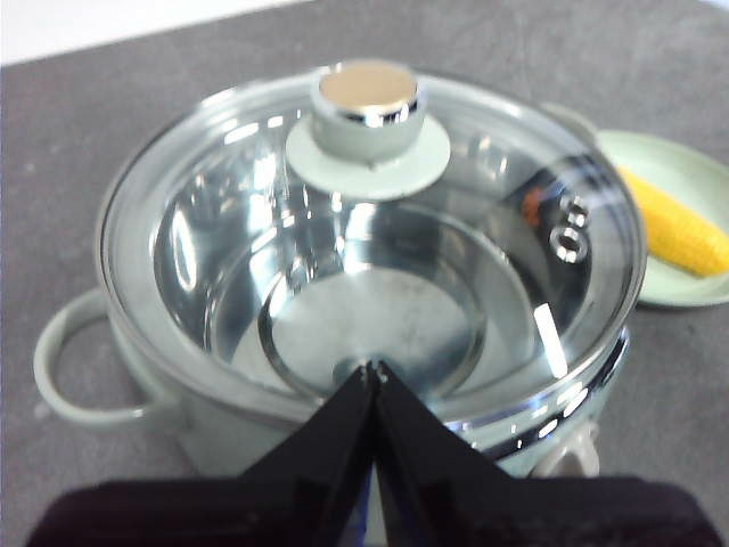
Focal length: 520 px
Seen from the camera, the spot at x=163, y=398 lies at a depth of 19.5 centimetres.
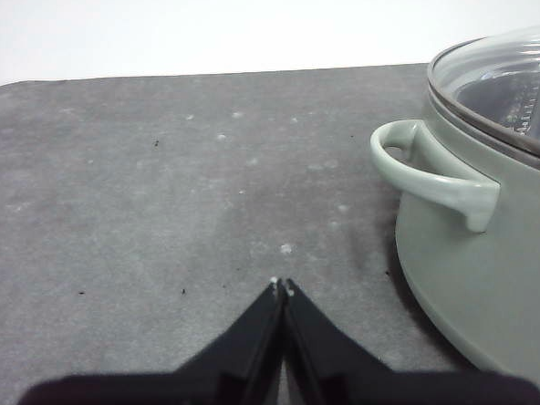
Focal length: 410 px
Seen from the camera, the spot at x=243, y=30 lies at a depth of 69.3 centimetres.
